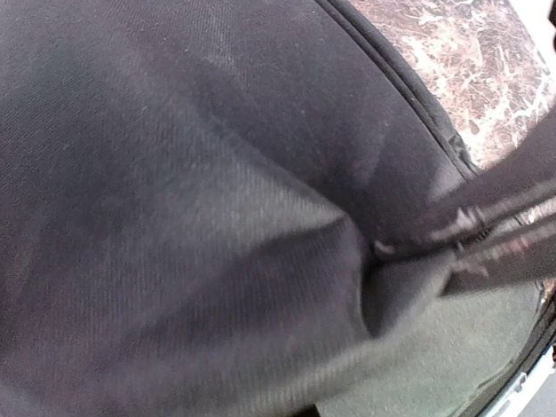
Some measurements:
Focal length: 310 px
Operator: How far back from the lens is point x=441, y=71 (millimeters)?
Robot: I'd say 250 mm.
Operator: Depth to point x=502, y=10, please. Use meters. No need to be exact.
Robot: It's about 0.30 m away.
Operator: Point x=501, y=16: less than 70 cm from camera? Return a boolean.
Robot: True
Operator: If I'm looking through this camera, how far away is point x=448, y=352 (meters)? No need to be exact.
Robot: About 0.11 m from the camera.
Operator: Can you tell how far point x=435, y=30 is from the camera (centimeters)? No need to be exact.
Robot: Somewhere near 25 cm.
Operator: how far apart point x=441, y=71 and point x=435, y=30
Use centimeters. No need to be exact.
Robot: About 5 cm.
